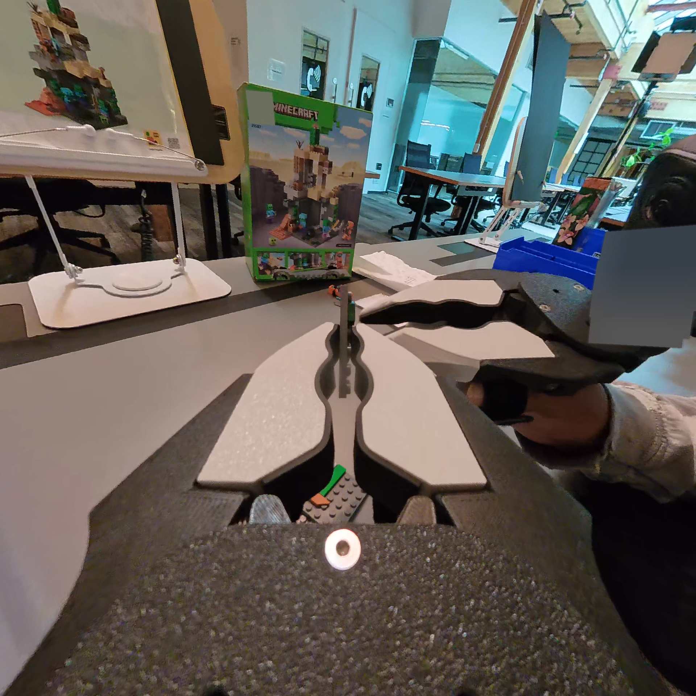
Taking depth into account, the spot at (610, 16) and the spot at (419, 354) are 749 cm apart.
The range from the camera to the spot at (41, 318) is 34 cm.
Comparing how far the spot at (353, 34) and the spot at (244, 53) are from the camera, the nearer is the spot at (244, 53).
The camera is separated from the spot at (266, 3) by 347 cm.
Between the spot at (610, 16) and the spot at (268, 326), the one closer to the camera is the spot at (268, 326).
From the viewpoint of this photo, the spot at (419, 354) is 15 cm away.
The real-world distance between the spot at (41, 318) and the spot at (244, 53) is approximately 498 cm.
